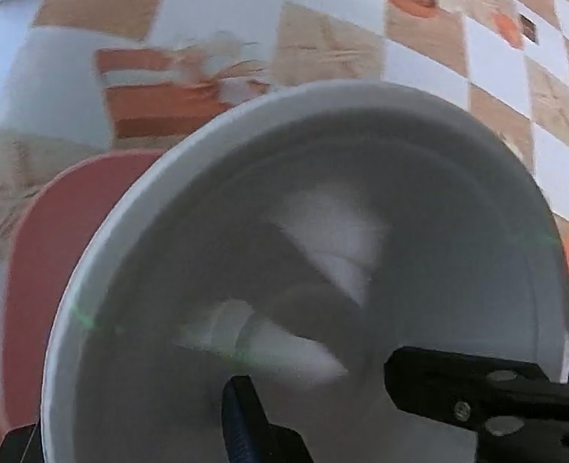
Prompt: depth check: the point at [199, 229] beyond the white plate near [313, 287]? Return a boolean.
Response: false

Prompt: distance camera the pink plate near [41, 273]
Response: 0.137 m

Prompt: From this vantage point, how far off is the point at [284, 142]?
Response: 0.087 m

Prompt: Distance of the point at [360, 67] from the lens?
Response: 0.240 m

Prompt: Could you estimate how far the point at [163, 434] is from the camera?
Response: 0.100 m

Prompt: How far is the point at [520, 276] from me, looking through this camera?
Response: 0.110 m

Prompt: Along the viewing direction, how far away is the point at [38, 165]?
Response: 0.174 m

Prompt: I want to know how far the pink plate near [41, 273] is from the white plate near [313, 287].
Response: 0.088 m

